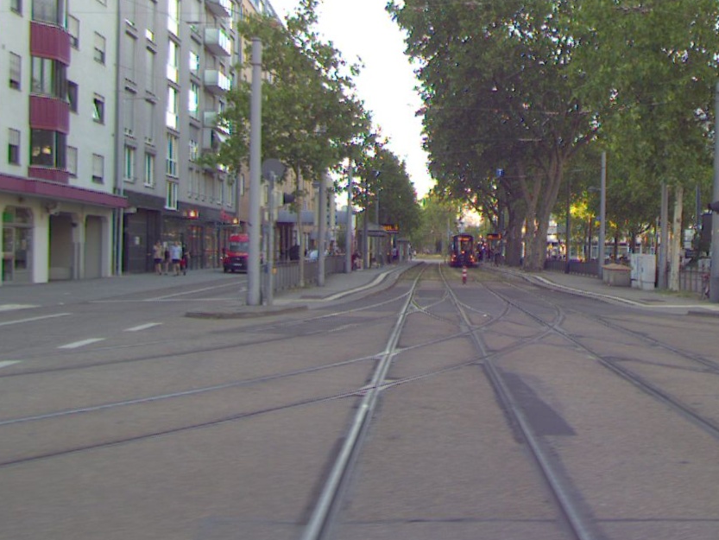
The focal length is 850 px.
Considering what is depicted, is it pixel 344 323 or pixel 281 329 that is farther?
pixel 344 323

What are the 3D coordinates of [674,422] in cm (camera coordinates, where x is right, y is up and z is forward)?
(292, -135, 756)

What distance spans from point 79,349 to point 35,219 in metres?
25.7

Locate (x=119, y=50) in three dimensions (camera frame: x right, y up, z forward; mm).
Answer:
(-12081, 10834, 45654)

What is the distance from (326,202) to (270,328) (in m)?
21.4

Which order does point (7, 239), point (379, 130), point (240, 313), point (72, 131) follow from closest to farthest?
1. point (240, 313)
2. point (7, 239)
3. point (72, 131)
4. point (379, 130)

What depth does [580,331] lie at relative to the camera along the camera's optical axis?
52.7ft

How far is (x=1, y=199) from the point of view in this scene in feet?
111

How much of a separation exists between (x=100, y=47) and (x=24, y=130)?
9.19 m

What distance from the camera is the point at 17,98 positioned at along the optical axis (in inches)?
1375

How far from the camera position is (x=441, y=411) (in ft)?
27.0

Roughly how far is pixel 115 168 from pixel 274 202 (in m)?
24.6

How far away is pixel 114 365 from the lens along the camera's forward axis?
36.6 ft

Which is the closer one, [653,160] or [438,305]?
[438,305]

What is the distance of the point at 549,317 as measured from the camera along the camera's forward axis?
19.3 metres

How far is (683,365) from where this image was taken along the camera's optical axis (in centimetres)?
1147

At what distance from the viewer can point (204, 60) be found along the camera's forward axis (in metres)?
62.8

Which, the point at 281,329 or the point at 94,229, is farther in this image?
the point at 94,229

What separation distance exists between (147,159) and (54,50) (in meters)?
15.1

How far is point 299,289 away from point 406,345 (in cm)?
1448

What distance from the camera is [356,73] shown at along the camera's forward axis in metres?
29.4

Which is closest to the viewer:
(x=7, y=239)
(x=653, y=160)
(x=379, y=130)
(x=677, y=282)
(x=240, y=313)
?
(x=240, y=313)

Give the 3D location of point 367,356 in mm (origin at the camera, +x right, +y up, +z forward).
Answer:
(145, -1188, 12310)
